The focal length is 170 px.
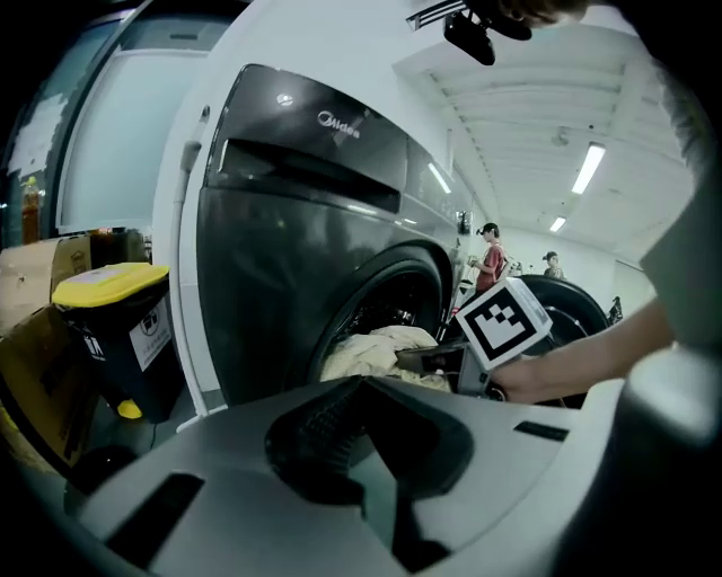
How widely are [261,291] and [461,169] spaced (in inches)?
141.12

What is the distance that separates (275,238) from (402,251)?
6.68 inches

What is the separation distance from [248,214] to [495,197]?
218.60 inches

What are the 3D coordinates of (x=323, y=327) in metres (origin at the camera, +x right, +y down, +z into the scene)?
(-0.044, 0.042, 0.190)

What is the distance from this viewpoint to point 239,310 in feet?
0.419

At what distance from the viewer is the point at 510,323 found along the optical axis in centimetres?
12.5

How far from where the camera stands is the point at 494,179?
270.8cm

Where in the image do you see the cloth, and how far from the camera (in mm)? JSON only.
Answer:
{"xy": [372, 349], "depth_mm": 232}

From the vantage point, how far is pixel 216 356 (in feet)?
0.402

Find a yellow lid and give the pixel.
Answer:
(113, 286)

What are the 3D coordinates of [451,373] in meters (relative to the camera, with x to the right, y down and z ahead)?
(0.109, 0.101, 0.182)

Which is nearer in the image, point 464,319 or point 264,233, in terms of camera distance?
point 264,233

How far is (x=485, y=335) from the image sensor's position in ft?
0.461

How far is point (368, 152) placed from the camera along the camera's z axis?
0.153 m

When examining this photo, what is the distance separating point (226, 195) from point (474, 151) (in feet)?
11.565

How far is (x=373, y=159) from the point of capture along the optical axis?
0.159 m

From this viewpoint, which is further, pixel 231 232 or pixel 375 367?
pixel 375 367

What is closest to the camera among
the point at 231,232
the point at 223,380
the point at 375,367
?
the point at 231,232

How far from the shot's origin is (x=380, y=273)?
22.1 centimetres
